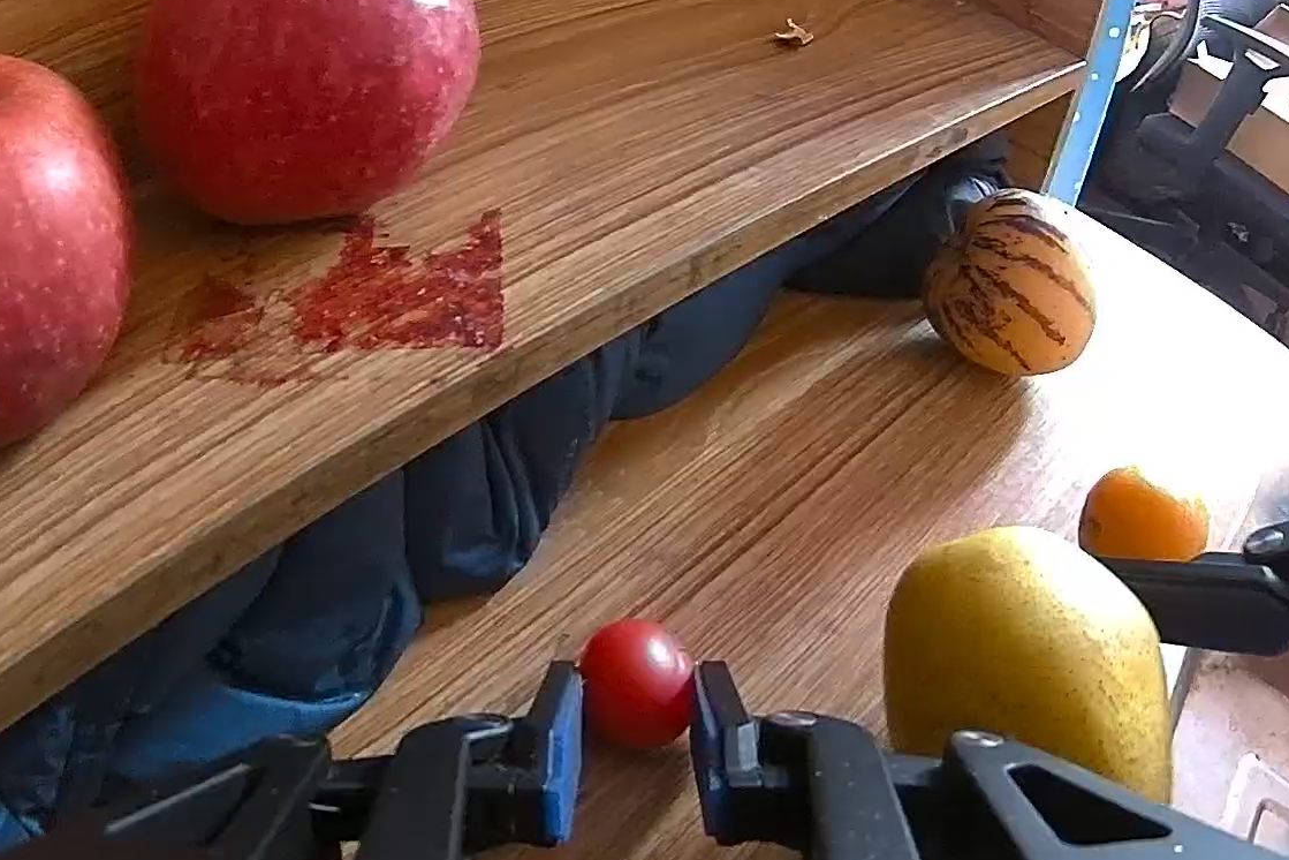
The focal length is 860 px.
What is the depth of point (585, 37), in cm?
22.4
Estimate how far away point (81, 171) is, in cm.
10.6
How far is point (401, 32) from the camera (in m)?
0.132
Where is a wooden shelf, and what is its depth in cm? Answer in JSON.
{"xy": [744, 138], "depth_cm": 19.6}
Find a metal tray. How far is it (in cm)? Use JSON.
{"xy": [1261, 785], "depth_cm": 16.2}
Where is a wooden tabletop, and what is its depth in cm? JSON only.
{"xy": [803, 464], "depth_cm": 22.2}
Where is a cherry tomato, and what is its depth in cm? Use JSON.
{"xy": [635, 681], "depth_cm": 15.9}
